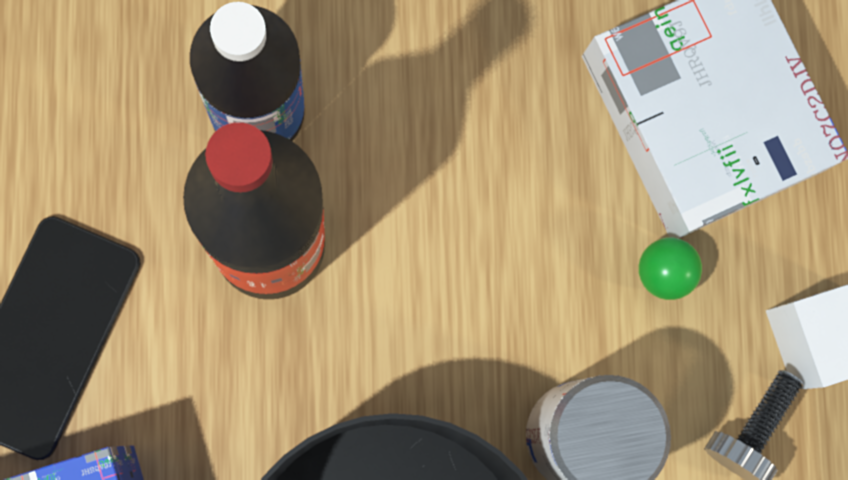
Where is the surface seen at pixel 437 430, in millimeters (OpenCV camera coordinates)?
(9, 123, 859)

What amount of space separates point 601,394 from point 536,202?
176mm

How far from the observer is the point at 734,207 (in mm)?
889

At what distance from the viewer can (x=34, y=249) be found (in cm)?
89.5

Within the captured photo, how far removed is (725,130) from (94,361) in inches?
17.71

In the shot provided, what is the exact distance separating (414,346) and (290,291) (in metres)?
0.094

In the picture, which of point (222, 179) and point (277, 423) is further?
point (277, 423)

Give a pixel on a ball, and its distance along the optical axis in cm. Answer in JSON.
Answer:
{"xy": [670, 268], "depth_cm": 88.7}

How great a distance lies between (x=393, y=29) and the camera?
94.2cm

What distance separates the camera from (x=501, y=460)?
2.615ft

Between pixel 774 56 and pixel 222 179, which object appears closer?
pixel 222 179

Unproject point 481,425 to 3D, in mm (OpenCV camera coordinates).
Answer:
(39, 126, 906)

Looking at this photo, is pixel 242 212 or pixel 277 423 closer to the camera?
pixel 242 212

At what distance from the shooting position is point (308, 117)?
3.047ft

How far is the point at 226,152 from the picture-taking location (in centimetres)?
61.7

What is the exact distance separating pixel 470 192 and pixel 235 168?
33.5 centimetres

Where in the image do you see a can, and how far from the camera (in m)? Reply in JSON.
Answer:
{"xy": [599, 431], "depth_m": 0.801}

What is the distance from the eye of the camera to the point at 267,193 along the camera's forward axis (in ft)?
2.172

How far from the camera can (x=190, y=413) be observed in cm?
89.5
